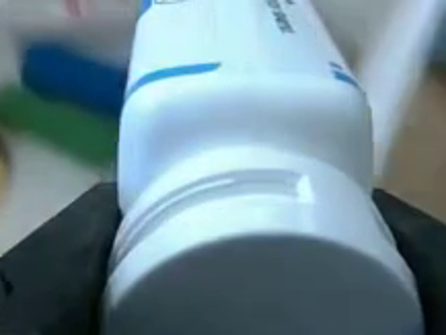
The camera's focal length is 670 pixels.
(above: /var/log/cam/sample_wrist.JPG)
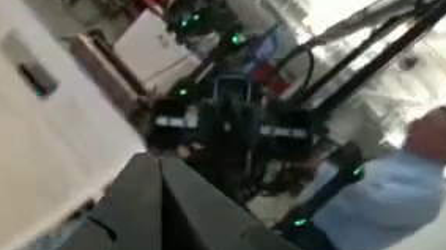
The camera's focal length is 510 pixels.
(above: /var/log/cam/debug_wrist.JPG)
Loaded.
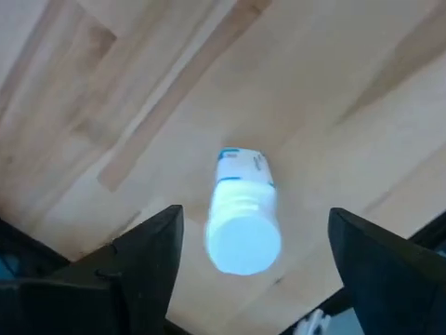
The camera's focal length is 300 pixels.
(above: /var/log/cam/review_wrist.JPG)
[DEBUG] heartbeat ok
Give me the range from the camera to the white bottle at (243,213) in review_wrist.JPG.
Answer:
roughly 154 millimeters
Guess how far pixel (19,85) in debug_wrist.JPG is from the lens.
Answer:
roughly 507 millimeters
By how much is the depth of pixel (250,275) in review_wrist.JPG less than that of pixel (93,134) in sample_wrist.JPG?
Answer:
198 millimeters
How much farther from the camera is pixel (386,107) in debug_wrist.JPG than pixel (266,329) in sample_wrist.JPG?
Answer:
4442 millimeters
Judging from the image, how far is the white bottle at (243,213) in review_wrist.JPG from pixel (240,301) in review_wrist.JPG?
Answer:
roughly 167 millimeters
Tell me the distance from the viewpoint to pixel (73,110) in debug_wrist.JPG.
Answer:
roughly 510 millimeters
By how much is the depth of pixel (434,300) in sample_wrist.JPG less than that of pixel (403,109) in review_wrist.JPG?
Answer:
128 millimeters
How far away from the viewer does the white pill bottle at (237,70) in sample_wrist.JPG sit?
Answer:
roughly 89 millimeters
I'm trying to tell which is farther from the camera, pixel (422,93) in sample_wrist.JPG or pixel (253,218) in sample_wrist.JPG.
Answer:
pixel (422,93) in sample_wrist.JPG
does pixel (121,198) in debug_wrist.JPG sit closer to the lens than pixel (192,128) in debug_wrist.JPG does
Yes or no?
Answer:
yes
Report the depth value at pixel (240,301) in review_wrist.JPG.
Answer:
roughly 285 millimeters
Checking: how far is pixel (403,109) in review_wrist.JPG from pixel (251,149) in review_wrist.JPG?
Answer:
roughly 112 millimeters
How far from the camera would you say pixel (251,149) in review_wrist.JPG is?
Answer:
roughly 224 millimeters
